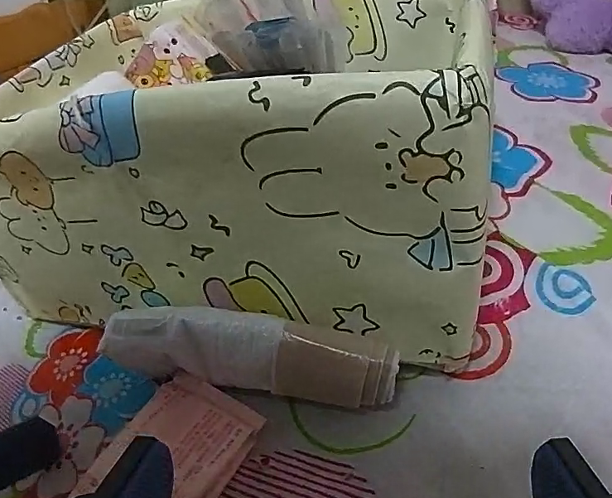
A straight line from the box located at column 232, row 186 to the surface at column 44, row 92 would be one hundred forty-five millimetres long.
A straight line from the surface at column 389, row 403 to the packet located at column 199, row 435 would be sixty millimetres long.
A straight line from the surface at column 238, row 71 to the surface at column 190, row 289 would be seventy-seven millimetres long.
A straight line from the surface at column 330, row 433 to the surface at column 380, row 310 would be forty-two millimetres long.
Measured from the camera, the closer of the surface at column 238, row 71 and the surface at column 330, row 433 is the surface at column 330, row 433.
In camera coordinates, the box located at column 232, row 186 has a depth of one hundred twenty-eight millimetres.
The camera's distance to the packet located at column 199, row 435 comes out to one hundred forty-five millimetres.
